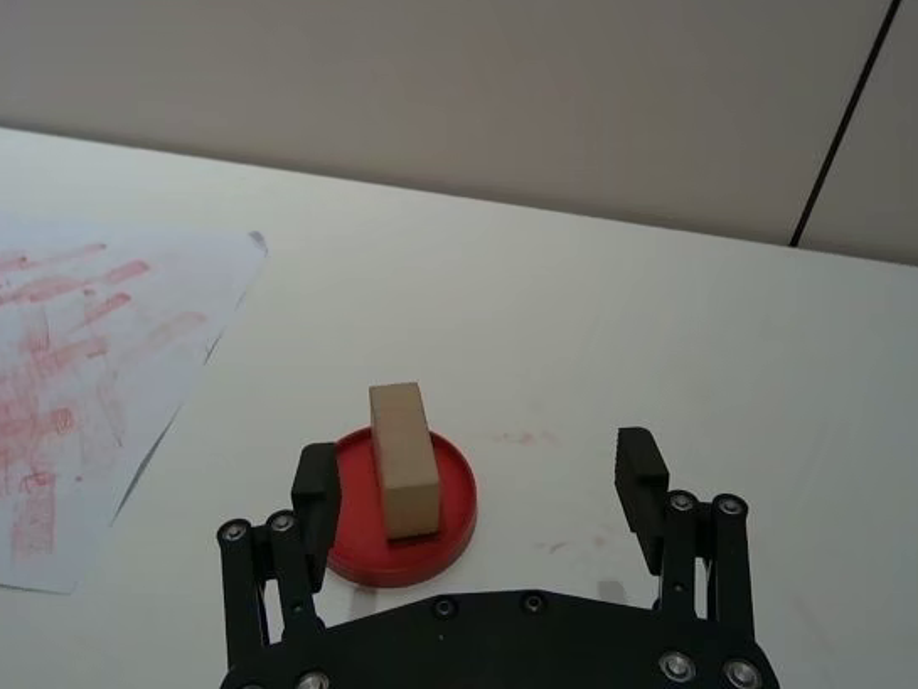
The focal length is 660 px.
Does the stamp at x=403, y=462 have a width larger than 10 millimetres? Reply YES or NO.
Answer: YES
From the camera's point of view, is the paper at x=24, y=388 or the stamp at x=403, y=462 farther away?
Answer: The paper is further away.
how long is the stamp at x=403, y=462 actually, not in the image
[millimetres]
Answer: around 55 millimetres
